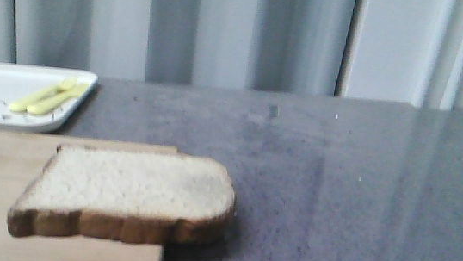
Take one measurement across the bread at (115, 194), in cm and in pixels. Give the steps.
Physical size ≈ 13.5 cm
Endpoints: (26, 190), (234, 201)
Size in the image = sqrt((234 - 26)^2 + (201 - 190)^2) = 208 px
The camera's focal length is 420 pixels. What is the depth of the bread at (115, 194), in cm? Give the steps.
Distance = focal length * physical size / size in the image = 420 * 13.5 / 208 = 27.3 cm
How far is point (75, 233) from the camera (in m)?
0.261
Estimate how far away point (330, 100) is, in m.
0.710
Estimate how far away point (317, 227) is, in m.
0.324
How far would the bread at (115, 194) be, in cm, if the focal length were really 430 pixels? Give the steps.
Distance = focal length * physical size / size in the image = 430 * 13.5 / 208 = 27.9 cm
